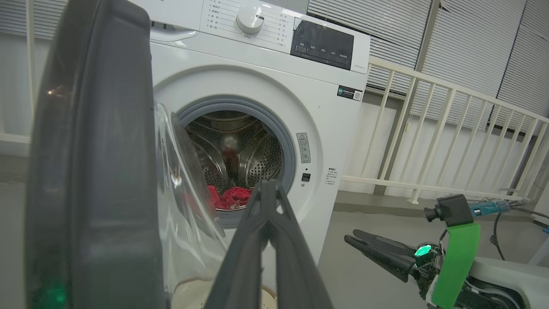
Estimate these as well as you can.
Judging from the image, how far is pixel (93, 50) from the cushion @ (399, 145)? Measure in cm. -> no cushion in view
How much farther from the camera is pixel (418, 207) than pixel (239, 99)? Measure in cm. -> 98.5
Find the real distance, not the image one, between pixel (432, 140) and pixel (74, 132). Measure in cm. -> 182.4
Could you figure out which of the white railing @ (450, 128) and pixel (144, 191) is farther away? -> white railing @ (450, 128)
